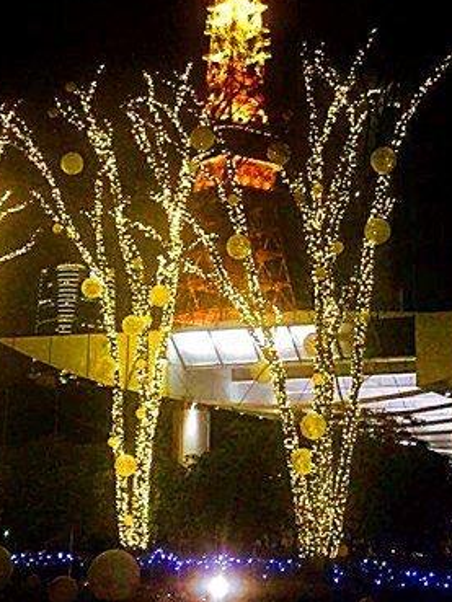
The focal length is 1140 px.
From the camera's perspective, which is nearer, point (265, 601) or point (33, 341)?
point (265, 601)

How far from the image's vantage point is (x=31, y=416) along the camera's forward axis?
3501 centimetres

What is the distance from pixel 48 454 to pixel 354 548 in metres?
8.74

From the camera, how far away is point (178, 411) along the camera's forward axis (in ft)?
114

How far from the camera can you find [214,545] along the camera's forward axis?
868 inches

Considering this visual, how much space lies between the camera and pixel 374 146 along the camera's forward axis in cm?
3602

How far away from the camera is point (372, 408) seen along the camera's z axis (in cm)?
3567

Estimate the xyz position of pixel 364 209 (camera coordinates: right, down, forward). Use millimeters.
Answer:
(4253, -2797, 34819)

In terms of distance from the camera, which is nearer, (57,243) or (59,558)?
(59,558)

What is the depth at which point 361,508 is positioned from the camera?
2113 centimetres

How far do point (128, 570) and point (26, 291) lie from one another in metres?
17.8

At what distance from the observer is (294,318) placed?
29432 mm

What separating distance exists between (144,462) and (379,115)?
18.1 metres

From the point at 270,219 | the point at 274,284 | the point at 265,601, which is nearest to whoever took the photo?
the point at 265,601

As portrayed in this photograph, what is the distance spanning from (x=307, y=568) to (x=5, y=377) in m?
19.1

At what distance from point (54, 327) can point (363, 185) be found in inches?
451

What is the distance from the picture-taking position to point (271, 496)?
22.7 metres

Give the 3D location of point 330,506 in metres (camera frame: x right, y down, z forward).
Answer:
(1.78, 3.47, 19.65)

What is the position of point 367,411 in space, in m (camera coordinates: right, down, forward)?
(3.86, 3.00, 31.24)

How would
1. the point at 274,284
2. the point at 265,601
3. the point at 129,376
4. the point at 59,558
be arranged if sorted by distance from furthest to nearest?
the point at 274,284 > the point at 129,376 > the point at 59,558 > the point at 265,601

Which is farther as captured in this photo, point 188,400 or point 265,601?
point 188,400

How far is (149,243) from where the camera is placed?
35.0 meters

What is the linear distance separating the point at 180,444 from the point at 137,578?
1889 cm
